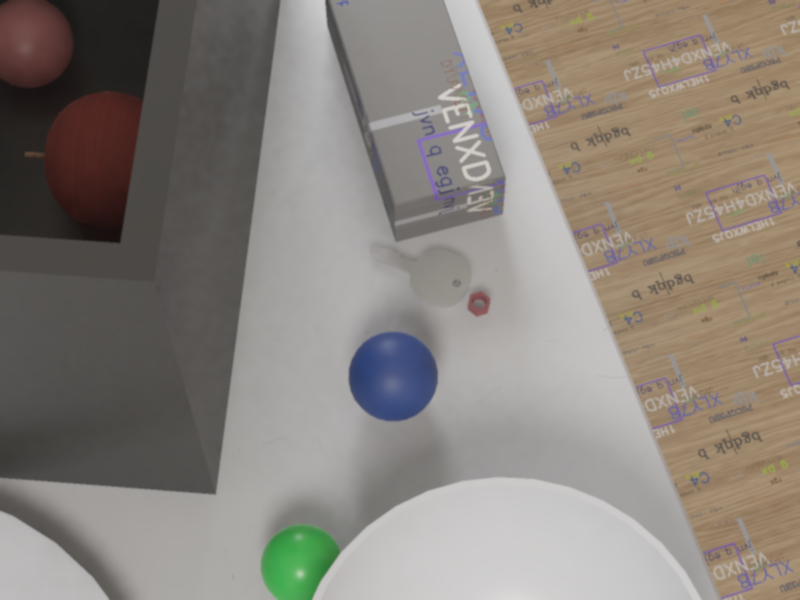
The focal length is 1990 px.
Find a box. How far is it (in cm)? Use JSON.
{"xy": [417, 113], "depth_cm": 91.3}
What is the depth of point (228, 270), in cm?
86.4
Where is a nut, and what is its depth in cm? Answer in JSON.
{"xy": [478, 297], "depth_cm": 91.2}
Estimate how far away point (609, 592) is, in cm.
83.1
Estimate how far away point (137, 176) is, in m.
0.69
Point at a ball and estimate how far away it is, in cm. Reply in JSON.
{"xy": [297, 561], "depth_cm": 82.7}
